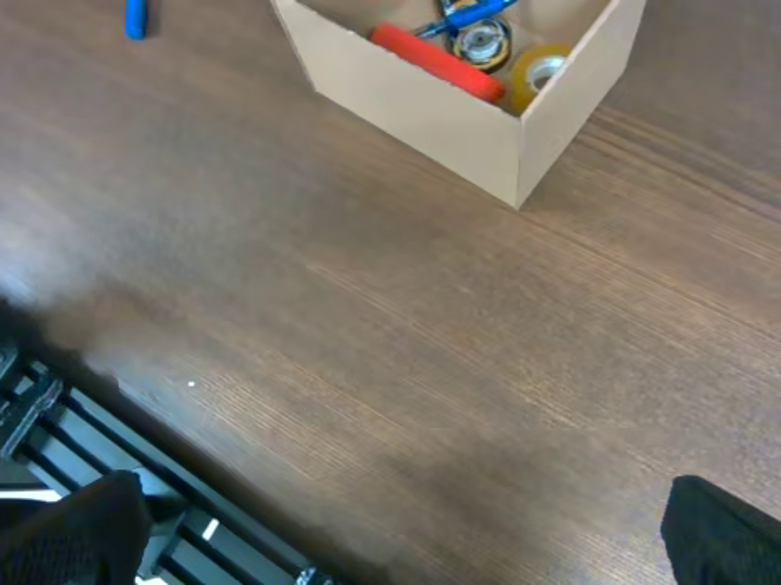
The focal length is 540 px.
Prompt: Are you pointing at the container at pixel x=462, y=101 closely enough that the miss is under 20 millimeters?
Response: nope

